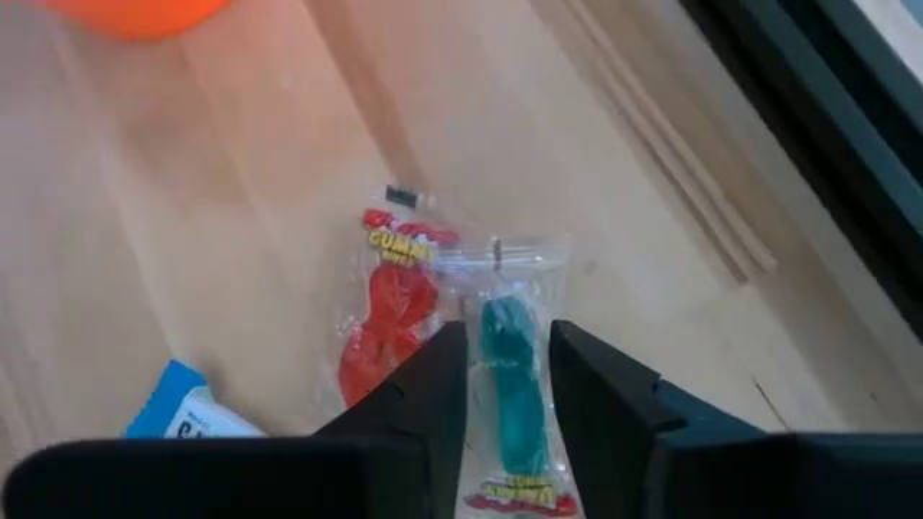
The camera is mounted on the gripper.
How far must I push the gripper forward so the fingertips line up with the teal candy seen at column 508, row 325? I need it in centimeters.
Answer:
1.1 cm in the pointing direction.
